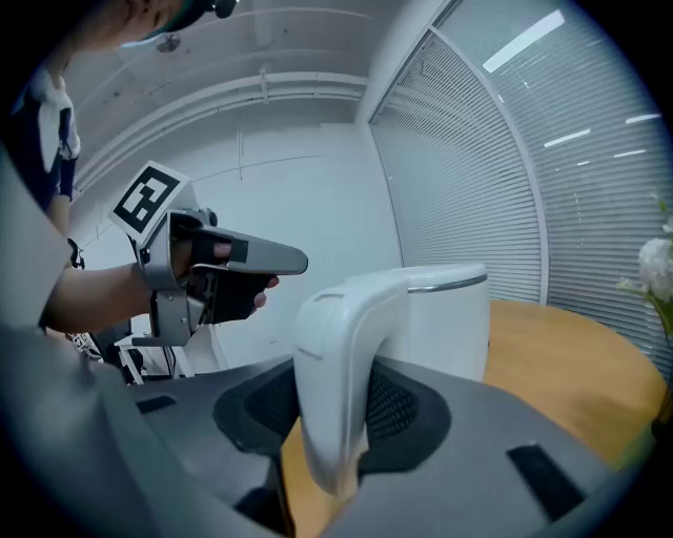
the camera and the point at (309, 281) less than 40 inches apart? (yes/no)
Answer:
No
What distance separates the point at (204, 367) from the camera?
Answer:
1293 millimetres
